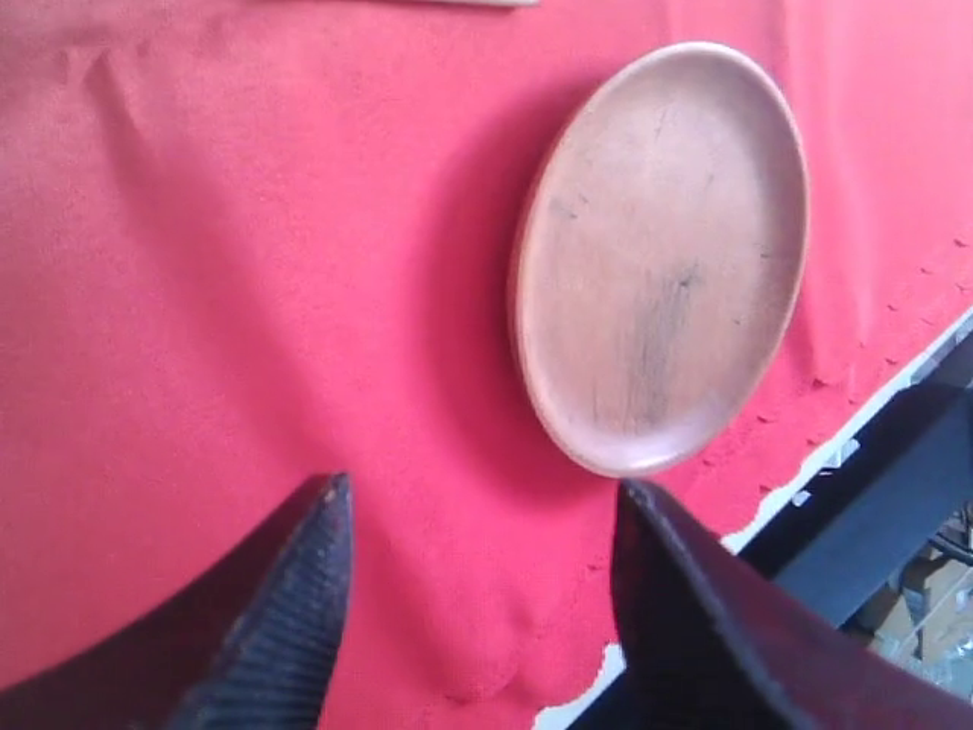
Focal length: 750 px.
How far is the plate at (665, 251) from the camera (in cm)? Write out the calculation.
Real size: about 14.8 cm
Edge pixels: (589, 469), (729, 50)
Size in pixels = sqrt((729 - 589)^2 + (469 - 50)^2) = 442 px
Distance from the camera = focal length * real size / size in pixels = 750 * 14.8 / 442 = 25.1 cm
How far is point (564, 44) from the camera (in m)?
0.226
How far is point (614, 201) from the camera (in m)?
0.249
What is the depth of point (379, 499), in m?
0.224
